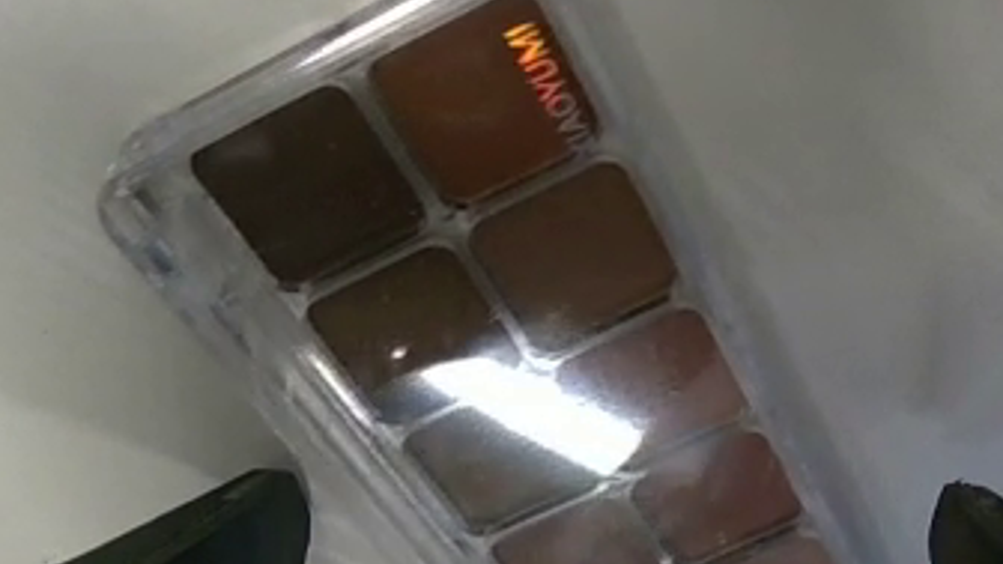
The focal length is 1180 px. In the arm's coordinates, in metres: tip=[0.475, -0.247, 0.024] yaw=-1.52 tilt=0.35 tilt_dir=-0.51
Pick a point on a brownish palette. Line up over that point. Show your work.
Brownish palette: pixel (553, 374)
Spot straight below the gripper: (605, 482)
Offset right in the image ≈ -0.006 m
Offset up in the image ≈ 0.017 m
Image right, in the arm's axes = (cos(yaw), sin(yaw)) = (cos(-1.52), sin(-1.52)) = (0.051, -0.999)
Image up, in the arm's axes = (-sin(yaw), cos(yaw)) = (0.999, 0.051)
Move = offset right × image right + offset up × image up = -0.006 × (0.051, -0.999) + 0.017 × (0.999, 0.051) = (0.017, 0.007) m
New position = tip + move = (0.475, -0.247) + (0.017, 0.007) = (0.492, -0.240) m
Distance to move = √(0.017² + 0.007²) = 0.018 m
Already lined up (within 0.02 m)? 0.018 < 0.02, so yes
